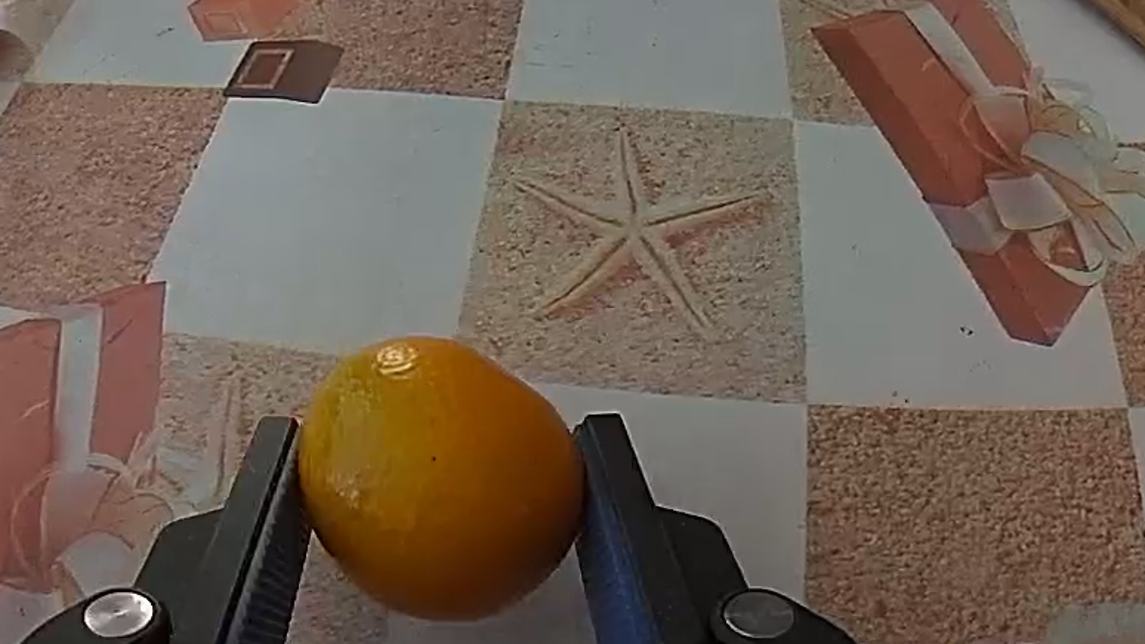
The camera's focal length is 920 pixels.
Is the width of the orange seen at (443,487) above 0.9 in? yes
